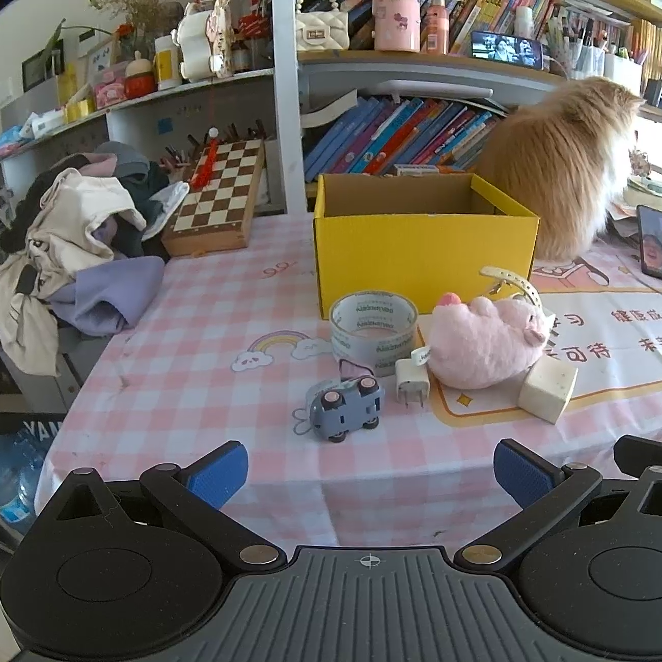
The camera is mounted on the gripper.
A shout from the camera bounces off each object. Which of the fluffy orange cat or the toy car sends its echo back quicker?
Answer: the toy car
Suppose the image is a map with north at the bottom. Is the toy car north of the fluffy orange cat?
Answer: yes
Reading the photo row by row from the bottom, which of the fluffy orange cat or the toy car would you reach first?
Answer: the toy car
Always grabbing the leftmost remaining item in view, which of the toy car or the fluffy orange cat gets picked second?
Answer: the fluffy orange cat
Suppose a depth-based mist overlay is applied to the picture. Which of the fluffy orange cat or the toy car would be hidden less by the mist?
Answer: the toy car
